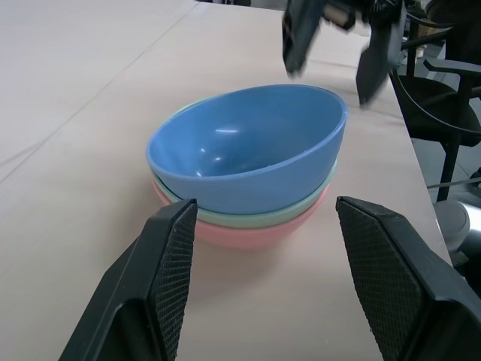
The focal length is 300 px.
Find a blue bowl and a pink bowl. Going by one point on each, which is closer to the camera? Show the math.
Blue bowl: at (222, 154), depth ≈ 25.4 cm
Pink bowl: at (244, 238), depth ≈ 18.2 cm
Depths: 18.2 < 25.4
Closer to the camera: pink bowl
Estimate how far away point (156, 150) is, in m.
0.207
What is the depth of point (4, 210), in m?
0.231
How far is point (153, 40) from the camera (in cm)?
50.1
